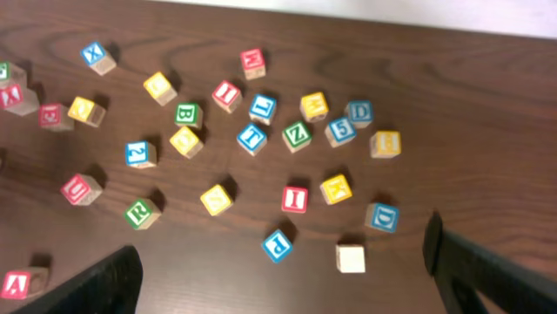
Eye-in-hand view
Q: After the block located at (82,190) and the wooden cube located at (186,143) trade places, the block located at (82,190) ends up on which side of where it started in the image, right or left?
A: Right.
Q: From the camera's viewpoint, should the block located at (82,190) be moved left or right to close the sideways gap to the wooden cube located at (186,143)?
A: Right.
